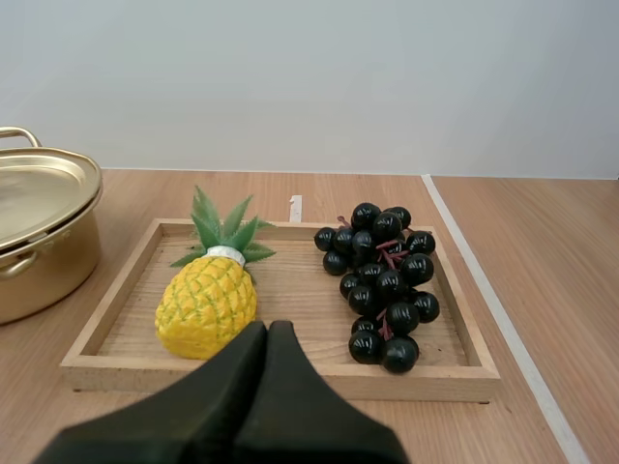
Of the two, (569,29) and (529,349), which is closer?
(529,349)

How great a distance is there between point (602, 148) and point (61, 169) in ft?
1.963

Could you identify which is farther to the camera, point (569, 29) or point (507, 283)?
point (569, 29)

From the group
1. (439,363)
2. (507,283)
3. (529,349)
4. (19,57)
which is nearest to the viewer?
(439,363)

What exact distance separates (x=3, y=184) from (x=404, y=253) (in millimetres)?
310

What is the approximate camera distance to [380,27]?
1.256ft

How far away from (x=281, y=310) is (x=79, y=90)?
35.8cm

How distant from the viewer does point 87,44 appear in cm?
39.3

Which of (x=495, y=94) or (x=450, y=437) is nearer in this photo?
(x=450, y=437)

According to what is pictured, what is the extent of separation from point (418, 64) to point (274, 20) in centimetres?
15.9

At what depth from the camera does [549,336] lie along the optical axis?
27.5 cm

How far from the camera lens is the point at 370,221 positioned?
0.925 ft

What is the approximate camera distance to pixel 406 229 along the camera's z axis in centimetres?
33.4

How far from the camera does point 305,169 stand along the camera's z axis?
1.572 ft

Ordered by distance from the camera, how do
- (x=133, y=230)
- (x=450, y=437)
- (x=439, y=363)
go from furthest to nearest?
1. (x=133, y=230)
2. (x=439, y=363)
3. (x=450, y=437)

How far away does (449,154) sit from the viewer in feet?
1.528

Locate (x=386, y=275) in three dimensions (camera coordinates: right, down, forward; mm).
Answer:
(48, 27, 248)

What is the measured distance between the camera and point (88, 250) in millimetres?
302

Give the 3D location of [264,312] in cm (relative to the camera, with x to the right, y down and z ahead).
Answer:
(-3.6, 5.7, 27.6)

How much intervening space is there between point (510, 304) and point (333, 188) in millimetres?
229

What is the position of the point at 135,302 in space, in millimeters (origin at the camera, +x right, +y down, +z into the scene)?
(-135, 50, 282)

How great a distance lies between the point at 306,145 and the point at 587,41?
319 millimetres

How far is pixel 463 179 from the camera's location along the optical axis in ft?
1.560
